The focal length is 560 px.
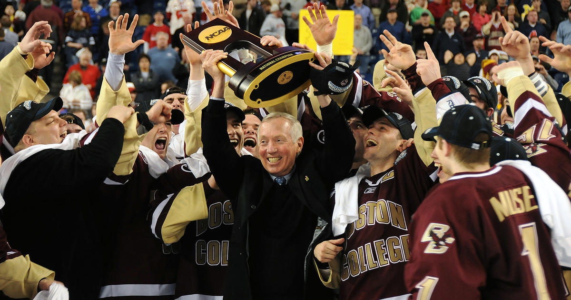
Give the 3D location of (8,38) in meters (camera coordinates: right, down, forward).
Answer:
(-4.99, -2.01, 10.10)

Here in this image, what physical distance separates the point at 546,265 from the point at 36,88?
10.3ft

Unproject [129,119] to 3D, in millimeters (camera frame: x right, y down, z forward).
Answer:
(-917, -177, 3283)

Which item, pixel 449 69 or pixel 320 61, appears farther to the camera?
pixel 449 69

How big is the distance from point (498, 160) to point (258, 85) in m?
1.23

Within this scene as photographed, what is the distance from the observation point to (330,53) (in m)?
3.47

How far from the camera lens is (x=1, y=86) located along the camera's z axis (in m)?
3.30

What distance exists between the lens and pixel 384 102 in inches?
136

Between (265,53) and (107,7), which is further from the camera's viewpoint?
(107,7)

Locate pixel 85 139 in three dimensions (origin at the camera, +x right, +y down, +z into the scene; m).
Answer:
(-1.19, -0.06, 3.32)

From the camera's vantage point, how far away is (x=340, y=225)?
2.99m

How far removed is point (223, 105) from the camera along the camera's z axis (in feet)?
10.3

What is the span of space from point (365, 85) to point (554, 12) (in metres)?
11.4

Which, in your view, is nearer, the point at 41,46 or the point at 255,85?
the point at 255,85

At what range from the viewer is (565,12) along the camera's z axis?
12820 millimetres

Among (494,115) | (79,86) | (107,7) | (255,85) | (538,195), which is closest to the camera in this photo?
(538,195)

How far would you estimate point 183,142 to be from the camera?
3.71m

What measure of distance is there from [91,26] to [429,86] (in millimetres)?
9637

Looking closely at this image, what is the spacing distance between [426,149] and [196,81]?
1547mm

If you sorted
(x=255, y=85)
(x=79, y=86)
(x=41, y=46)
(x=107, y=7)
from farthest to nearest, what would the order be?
(x=107, y=7) → (x=79, y=86) → (x=41, y=46) → (x=255, y=85)

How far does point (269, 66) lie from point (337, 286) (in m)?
1.26

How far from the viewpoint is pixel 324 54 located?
3.11 m

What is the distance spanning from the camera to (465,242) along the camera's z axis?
2.12 m
